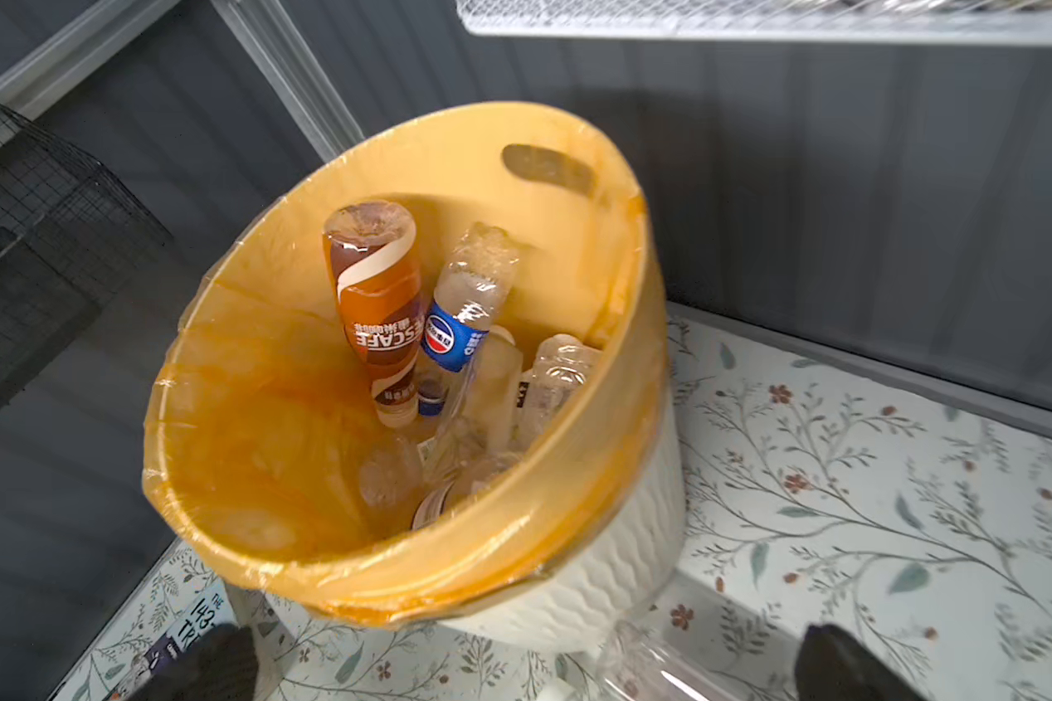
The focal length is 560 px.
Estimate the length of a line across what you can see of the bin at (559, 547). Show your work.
Physical size ≈ 26.3 cm
Edges: (394, 625), (466, 106)
Size in the image = √((466 - 394)² + (625 - 106)²) = 524 px
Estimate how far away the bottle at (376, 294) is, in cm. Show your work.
Physical size ≈ 15.2 cm
Edges: (366, 201), (391, 426)
Size in the image = √((391 - 366)² + (426 - 201)²) = 226 px
Depth = focal length · physical size / size in the image = 560 · 15.2 / 226 = 37.7 cm
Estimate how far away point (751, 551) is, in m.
0.43
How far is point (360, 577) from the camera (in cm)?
20.4
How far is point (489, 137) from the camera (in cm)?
34.0
